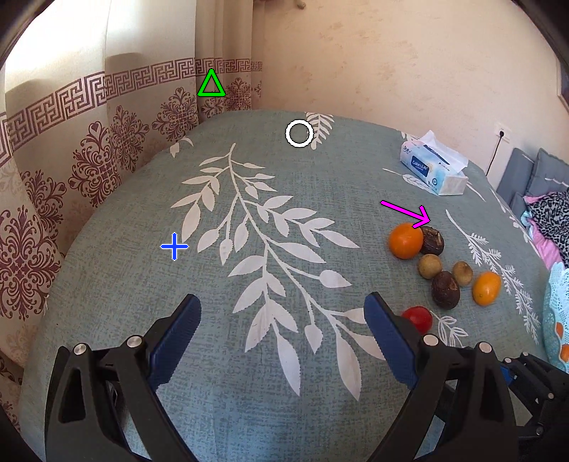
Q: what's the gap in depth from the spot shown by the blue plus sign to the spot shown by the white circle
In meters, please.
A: Roughly 0.214 metres
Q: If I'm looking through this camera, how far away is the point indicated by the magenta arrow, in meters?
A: Roughly 0.254 metres
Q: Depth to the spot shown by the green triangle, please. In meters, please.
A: Roughly 0.445 metres
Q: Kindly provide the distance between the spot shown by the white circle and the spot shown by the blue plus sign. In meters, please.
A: Roughly 0.333 metres
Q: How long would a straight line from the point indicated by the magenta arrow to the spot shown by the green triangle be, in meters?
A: Roughly 0.567 metres
